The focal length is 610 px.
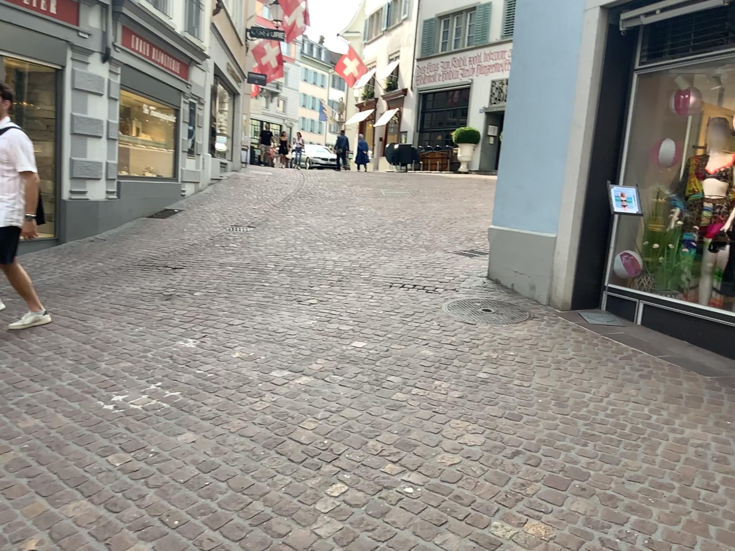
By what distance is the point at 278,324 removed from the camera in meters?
4.81

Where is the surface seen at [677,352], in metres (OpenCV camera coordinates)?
(2.32, 0.57, 4.48)

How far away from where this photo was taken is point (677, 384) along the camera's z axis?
3.78 m

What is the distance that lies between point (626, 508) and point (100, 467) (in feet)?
7.19

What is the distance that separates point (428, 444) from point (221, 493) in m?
0.97

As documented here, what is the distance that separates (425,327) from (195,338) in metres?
1.75

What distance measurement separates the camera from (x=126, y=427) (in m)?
3.06

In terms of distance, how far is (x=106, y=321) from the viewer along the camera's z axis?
16.1 ft

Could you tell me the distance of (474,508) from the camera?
7.70 ft

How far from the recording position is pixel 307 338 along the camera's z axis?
4.47 meters

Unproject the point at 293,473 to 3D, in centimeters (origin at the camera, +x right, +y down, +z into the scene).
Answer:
(-29, 84, 261)

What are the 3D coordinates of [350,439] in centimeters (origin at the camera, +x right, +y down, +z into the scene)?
(-5, 78, 292)

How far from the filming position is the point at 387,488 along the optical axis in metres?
2.49

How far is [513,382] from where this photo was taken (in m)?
3.72

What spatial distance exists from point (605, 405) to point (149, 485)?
2.41 metres

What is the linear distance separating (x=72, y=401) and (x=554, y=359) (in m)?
3.04

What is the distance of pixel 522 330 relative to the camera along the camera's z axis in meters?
4.84

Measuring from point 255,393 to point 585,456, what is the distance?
178 centimetres
